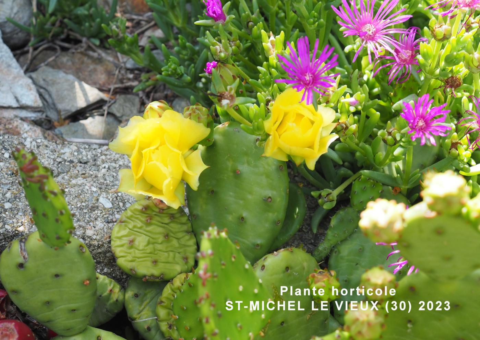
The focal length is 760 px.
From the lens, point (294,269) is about twenty-two inches away.
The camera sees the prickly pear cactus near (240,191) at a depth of twenty-three inches.
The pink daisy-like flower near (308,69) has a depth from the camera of twenty inches.
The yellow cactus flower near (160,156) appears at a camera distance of twenty-two inches.
